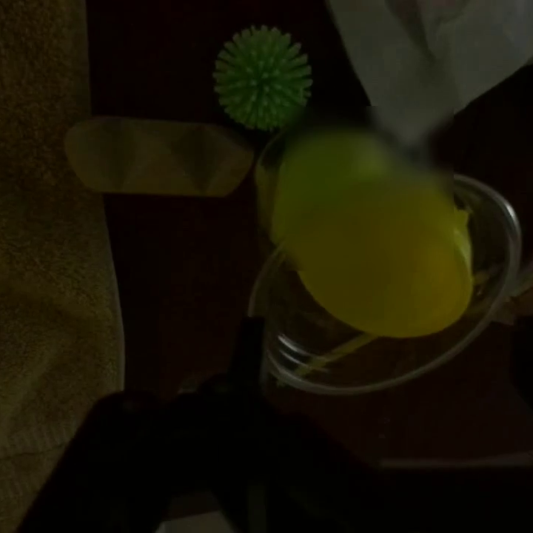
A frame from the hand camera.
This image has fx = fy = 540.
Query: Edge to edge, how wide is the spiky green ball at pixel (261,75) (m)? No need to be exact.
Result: 0.04 m
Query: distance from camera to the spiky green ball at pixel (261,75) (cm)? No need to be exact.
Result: 22 cm
